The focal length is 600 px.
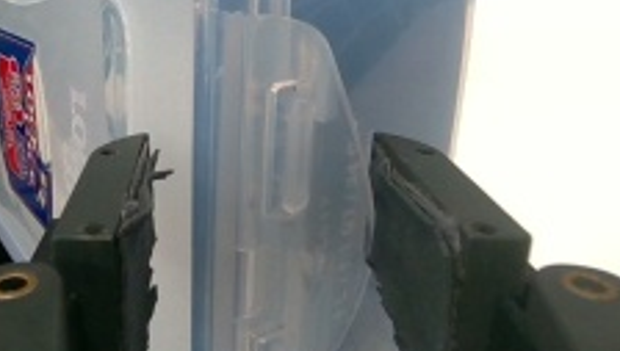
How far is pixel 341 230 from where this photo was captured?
11.9 centimetres

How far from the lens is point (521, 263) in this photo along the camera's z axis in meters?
0.078

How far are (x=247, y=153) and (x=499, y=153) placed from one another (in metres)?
0.412

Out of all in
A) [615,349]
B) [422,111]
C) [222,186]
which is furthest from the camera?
[422,111]

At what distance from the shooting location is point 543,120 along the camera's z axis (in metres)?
0.487

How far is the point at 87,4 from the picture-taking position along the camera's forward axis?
151 millimetres

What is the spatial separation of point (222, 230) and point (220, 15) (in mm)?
34

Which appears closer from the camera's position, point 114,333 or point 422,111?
point 114,333

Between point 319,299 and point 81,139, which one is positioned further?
point 81,139

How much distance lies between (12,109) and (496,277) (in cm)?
19.3

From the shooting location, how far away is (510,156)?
474 millimetres

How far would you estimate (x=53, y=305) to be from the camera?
0.061m

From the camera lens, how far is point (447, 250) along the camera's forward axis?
0.257 feet

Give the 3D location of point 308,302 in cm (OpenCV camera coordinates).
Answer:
(-0.1, 2.4, 11.7)

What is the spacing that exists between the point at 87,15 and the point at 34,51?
0.047 m

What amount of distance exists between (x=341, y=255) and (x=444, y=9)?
6.1cm

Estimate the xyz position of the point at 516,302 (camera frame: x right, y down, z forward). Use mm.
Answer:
(24, 15, 78)

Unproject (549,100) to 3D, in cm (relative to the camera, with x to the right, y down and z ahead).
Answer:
(18.1, -5.8, 49.7)

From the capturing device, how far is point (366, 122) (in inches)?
5.30

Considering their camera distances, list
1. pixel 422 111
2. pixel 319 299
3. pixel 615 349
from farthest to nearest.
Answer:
1. pixel 422 111
2. pixel 319 299
3. pixel 615 349

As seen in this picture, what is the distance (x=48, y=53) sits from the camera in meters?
0.178

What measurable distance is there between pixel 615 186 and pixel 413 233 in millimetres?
381

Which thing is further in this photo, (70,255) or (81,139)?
(81,139)
